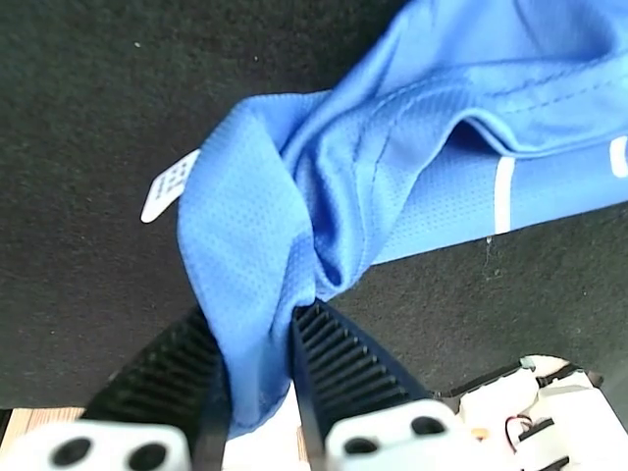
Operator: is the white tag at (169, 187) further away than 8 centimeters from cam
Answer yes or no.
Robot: Yes
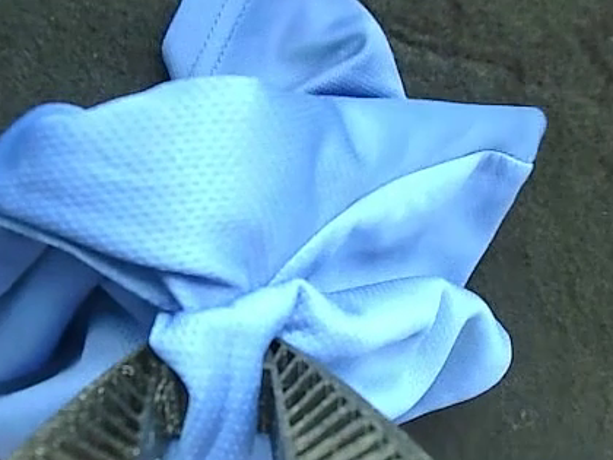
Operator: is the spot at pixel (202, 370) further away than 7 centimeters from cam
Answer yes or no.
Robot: Yes
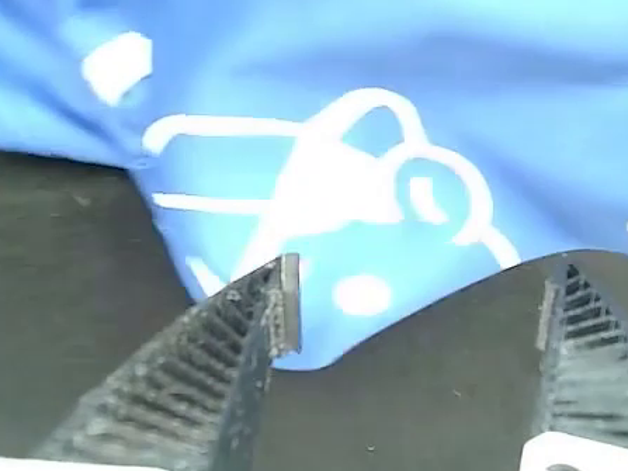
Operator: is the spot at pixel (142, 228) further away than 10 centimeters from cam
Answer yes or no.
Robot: Yes
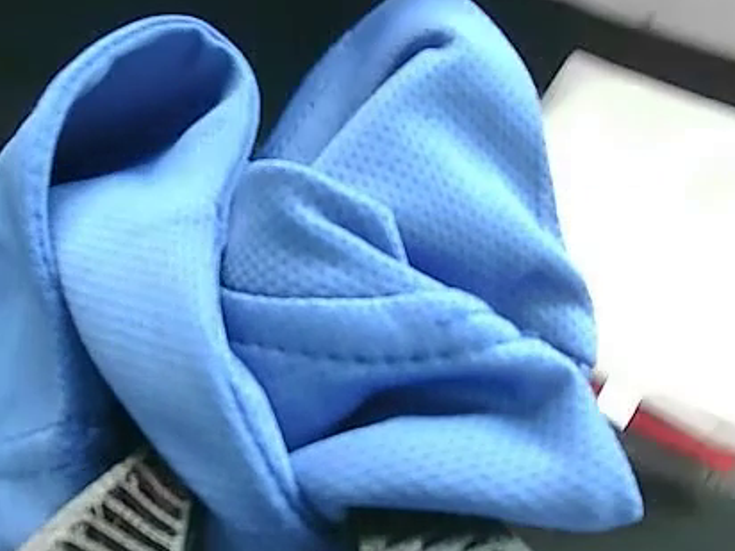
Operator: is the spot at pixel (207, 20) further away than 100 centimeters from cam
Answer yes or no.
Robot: No
